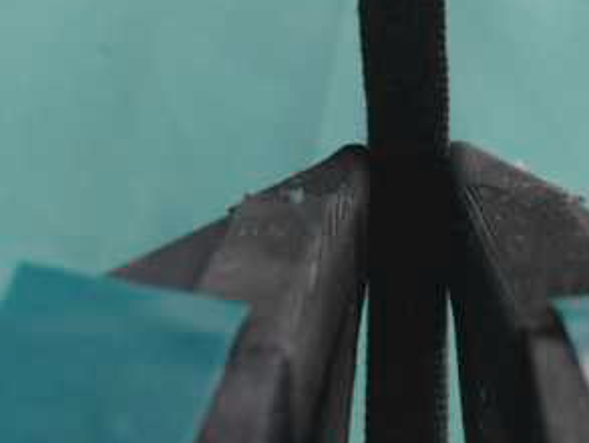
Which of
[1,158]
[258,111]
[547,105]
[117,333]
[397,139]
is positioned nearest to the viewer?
[117,333]

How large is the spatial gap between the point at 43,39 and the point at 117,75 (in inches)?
1.04

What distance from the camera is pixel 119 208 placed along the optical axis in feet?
1.302

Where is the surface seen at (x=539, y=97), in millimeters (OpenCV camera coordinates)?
(103, -52, 530)

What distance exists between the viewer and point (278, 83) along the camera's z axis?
45.9cm

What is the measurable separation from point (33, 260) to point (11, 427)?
0.305 metres

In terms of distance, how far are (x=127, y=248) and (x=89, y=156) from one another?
34 millimetres

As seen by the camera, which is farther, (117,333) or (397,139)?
(397,139)

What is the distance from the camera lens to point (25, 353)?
8.1 cm

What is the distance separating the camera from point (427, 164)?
148mm

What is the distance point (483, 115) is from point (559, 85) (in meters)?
0.056

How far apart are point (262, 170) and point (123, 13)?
7.3 cm

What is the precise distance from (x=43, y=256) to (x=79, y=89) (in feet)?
0.214

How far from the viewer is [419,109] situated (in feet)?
0.480

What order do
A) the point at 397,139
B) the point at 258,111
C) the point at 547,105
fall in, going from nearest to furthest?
the point at 397,139, the point at 258,111, the point at 547,105

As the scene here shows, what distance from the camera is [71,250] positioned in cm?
38.0

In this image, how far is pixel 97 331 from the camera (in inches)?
3.27

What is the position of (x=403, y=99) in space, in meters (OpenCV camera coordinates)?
(0.012, -0.014, 0.146)

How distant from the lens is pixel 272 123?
44.7 cm

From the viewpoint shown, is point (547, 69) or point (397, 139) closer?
point (397, 139)

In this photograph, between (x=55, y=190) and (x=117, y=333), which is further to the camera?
(x=55, y=190)

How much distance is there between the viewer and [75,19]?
43.0cm

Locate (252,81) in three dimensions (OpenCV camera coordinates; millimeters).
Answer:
(-15, -50, 454)
